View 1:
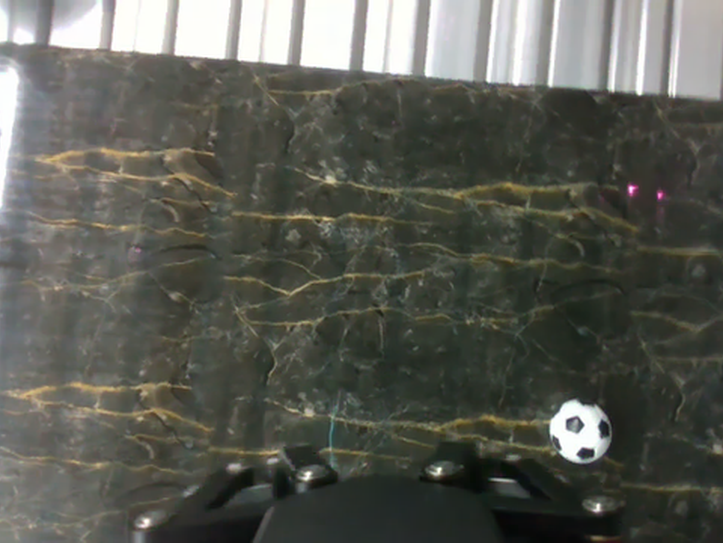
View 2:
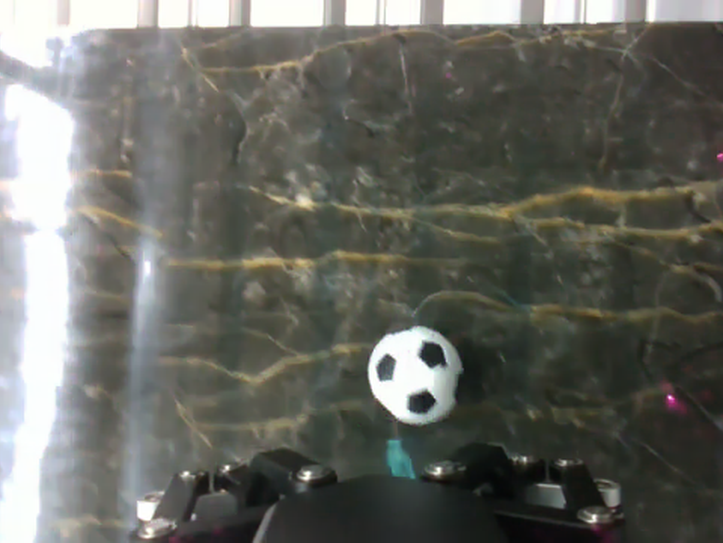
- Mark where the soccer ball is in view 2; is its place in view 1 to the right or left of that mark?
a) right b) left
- a) right
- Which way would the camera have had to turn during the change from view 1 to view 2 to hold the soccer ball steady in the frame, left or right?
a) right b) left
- b) left
